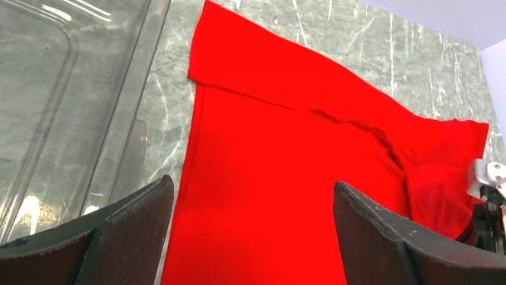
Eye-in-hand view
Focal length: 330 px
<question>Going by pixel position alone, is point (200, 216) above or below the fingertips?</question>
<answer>Point (200, 216) appears below the fingertips in the 2D image.</answer>
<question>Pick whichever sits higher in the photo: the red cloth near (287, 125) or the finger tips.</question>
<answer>The red cloth near (287, 125) is higher in the photo.</answer>
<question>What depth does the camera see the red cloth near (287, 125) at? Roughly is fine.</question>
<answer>42 cm from the camera.</answer>
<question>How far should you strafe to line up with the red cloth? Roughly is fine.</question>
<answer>Looks like 3 cm to the right.</answer>
